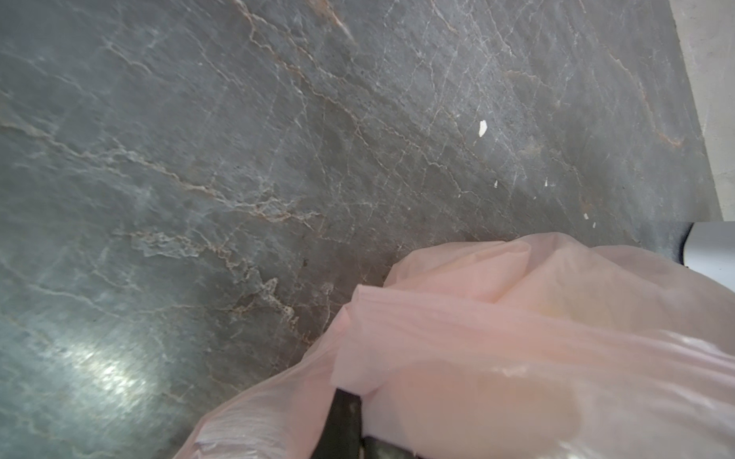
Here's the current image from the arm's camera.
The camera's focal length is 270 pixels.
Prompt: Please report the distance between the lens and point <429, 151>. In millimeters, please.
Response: 147

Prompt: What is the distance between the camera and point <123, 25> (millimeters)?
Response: 88

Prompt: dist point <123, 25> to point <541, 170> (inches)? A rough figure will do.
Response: 9

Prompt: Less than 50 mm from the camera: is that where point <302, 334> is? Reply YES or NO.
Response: NO

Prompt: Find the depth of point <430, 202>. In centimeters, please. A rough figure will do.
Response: 15

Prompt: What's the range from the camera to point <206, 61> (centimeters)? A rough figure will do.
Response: 10

